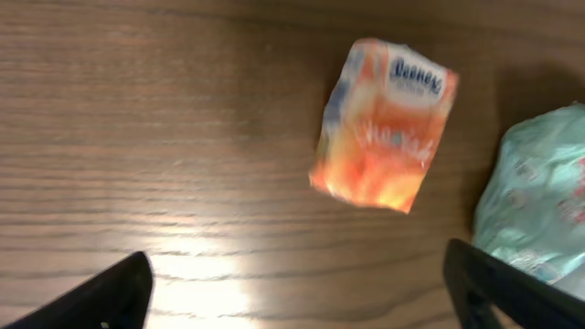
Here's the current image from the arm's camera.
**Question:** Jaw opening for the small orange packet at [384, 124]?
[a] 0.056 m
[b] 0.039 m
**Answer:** [a]

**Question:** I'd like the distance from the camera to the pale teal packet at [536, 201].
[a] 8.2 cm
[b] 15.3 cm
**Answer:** [b]

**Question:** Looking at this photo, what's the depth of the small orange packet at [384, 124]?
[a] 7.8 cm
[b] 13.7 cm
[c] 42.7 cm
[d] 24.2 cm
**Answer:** [b]

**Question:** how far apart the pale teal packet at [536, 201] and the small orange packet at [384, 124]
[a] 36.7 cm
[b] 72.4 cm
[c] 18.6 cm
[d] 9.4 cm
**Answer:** [d]

